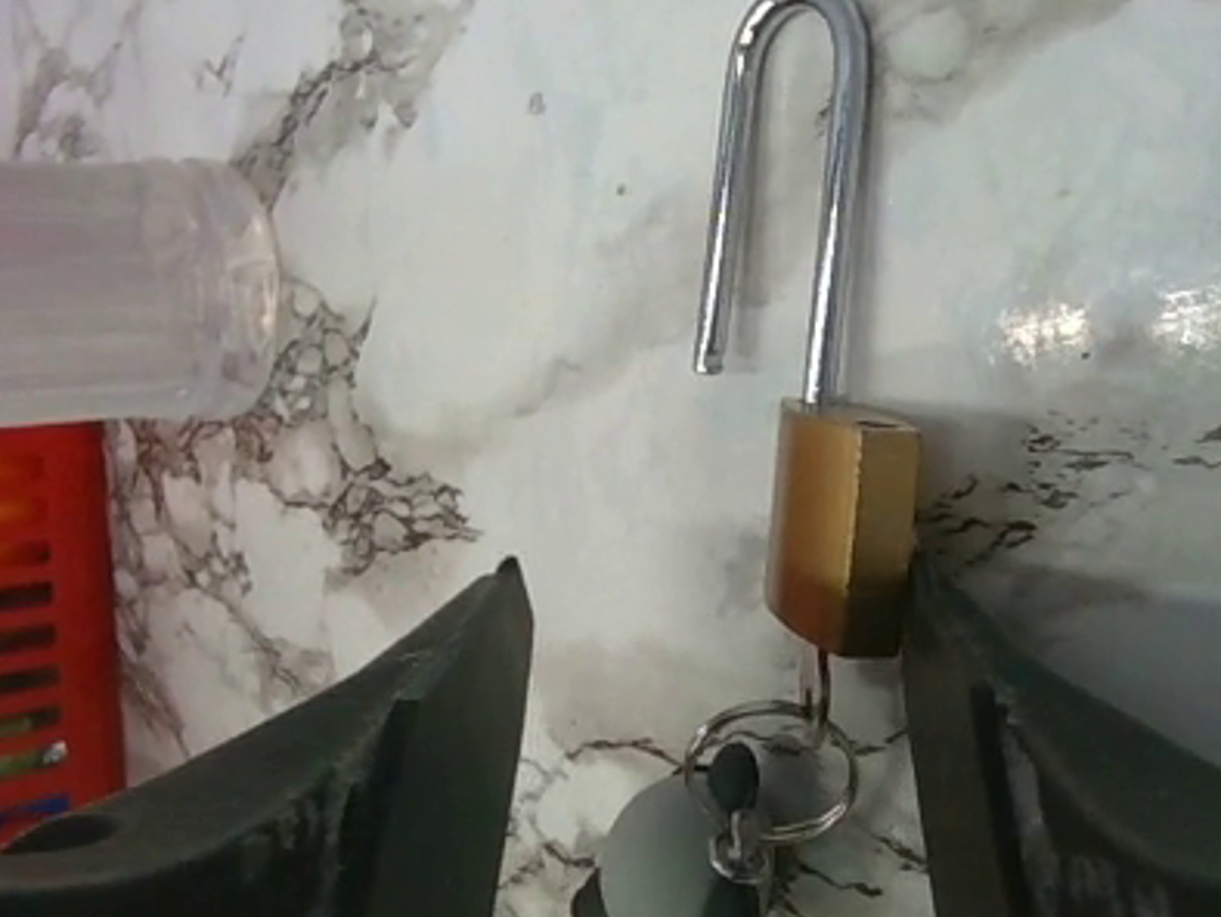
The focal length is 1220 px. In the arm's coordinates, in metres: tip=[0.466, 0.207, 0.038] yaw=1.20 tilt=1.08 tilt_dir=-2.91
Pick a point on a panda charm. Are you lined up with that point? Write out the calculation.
Panda charm: pixel (670, 906)
Going straight down, the gripper lands at: (766, 597)
Error right in the picture: about -0.012 m
Error up in the picture: about -0.042 m
Picture right, in the arm's axes = (cos(yaw), sin(yaw)) = (cos(1.20), sin(1.20)) = (0.362, 0.932)
Picture up, in the arm's axes = (-sin(yaw), cos(yaw)) = (-0.932, 0.362)
Move = error right * picture right + error up * picture up = -0.012 * (0.362, 0.932) + (-0.042) * (-0.932, 0.362) = (0.035, -0.026) m
Target = tip + move = (0.466, 0.207) + (0.035, -0.026) = (0.501, 0.181) m
Length of the move = sqrt(0.035^2 + (-0.026)^2) = 0.044 m
Lined up (within 0.02 m)? 0.044 >= 0.02, so no
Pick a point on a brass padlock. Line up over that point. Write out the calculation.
Brass padlock: pixel (850, 463)
Going straight down, the gripper lands at: (766, 597)
Error right in the picture: about 0.017 m
Error up in the picture: about 0.018 m
Picture right, in the arm's axes = (cos(yaw), sin(yaw)) = (cos(1.20), sin(1.20)) = (0.362, 0.932)
Picture up, in the arm's axes = (-sin(yaw), cos(yaw)) = (-0.932, 0.362)
Move = error right * picture right + error up * picture up = 0.017 * (0.362, 0.932) + 0.018 * (-0.932, 0.362) = (-0.011, 0.022) m
Target = tip + move = (0.466, 0.207) + (-0.011, 0.022) = (0.455, 0.229) m
Length of the move = sqrt((-0.011)^2 + 0.022^2) = 0.025 m
Lined up to begin with (within 0.02 m)? 0.025 >= 0.02, so no
